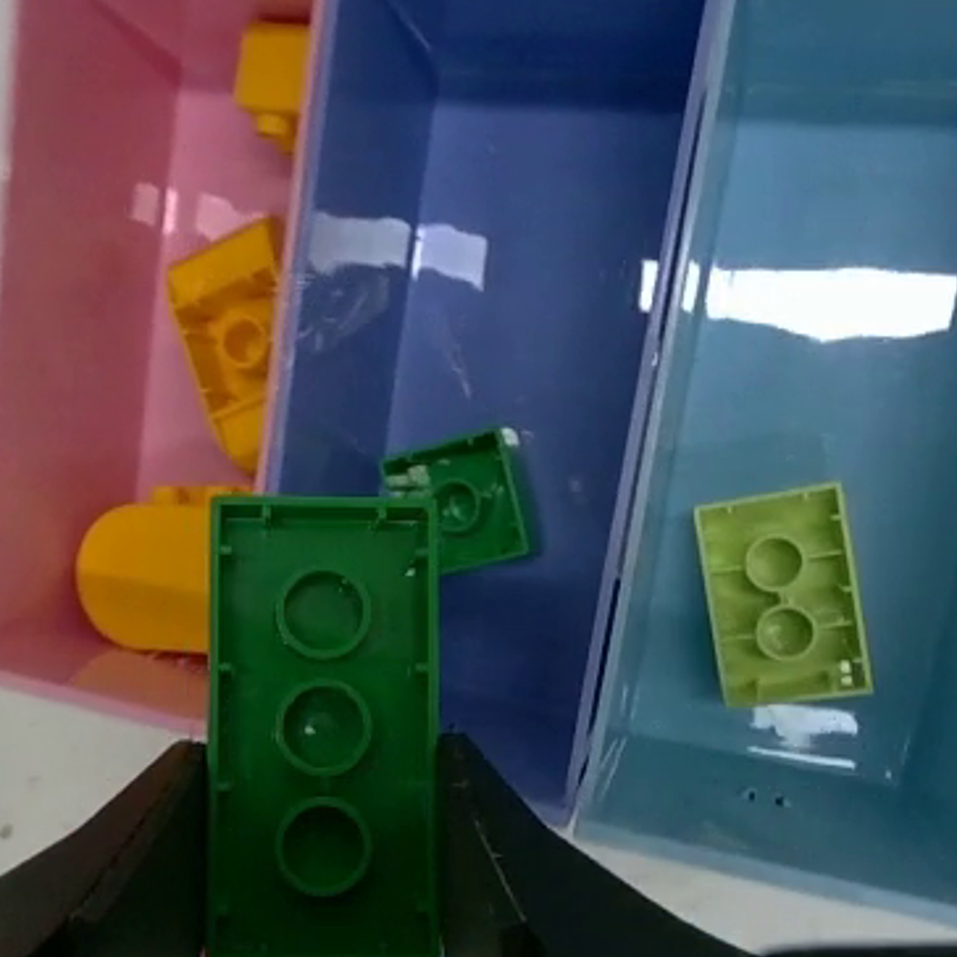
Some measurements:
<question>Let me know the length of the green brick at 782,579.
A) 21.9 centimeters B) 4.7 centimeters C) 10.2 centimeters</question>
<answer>B) 4.7 centimeters</answer>
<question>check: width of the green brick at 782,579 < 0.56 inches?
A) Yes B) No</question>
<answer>B) No</answer>
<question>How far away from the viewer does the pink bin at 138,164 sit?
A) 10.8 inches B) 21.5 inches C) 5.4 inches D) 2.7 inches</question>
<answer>A) 10.8 inches</answer>
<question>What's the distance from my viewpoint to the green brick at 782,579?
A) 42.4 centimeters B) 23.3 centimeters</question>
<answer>B) 23.3 centimeters</answer>
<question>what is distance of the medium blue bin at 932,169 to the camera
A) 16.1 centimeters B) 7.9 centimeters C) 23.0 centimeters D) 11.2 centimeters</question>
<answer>C) 23.0 centimeters</answer>
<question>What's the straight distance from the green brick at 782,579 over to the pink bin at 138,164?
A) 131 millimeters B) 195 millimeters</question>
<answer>B) 195 millimeters</answer>
